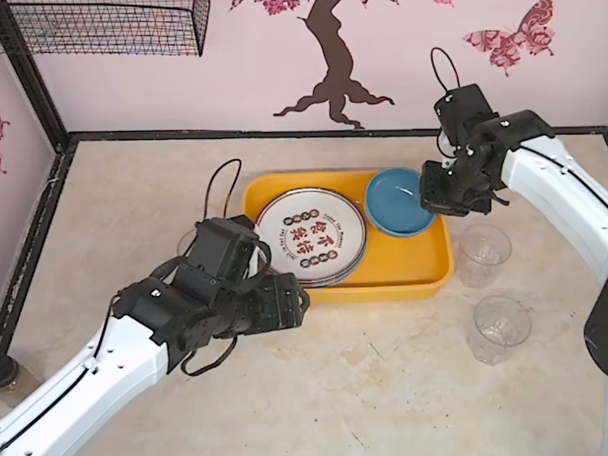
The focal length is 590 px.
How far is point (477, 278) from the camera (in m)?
0.996
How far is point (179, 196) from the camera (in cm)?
115.3
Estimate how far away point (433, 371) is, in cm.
91.4
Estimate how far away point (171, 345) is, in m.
0.543
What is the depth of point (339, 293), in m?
0.978
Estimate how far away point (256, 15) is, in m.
1.069
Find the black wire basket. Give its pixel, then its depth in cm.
(129, 5), 81.1 cm
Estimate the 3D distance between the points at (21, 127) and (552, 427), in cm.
107.0
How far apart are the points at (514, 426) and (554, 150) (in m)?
0.457
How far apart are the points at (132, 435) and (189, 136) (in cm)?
62.5
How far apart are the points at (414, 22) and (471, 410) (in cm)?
67.3
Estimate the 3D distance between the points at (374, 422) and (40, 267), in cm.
64.2
